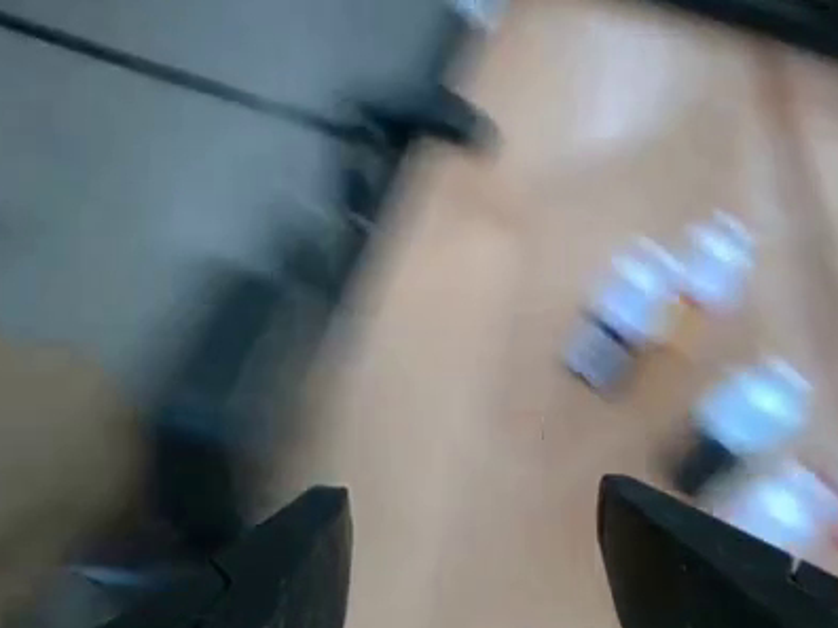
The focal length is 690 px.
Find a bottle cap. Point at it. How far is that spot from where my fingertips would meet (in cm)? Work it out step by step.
Where the fingertips would meet: pixel (478, 500), depth ≈ 10.9 cm
Bottle cap: pixel (754, 411), depth ≈ 16.9 cm
Forward = object depth - fingertip depth = 16.9 - 10.9 = 6.0 cm
Right of the fingertips ≈ 7.4 cm
Down from the fingertips ≈ -1.2 cm
Distance = √(forward² + right² + down²) = √(6.0² + 7.4² + (-1.2)²) = 9.6 cm
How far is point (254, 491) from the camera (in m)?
0.14
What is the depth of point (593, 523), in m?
0.18
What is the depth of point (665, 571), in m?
0.08
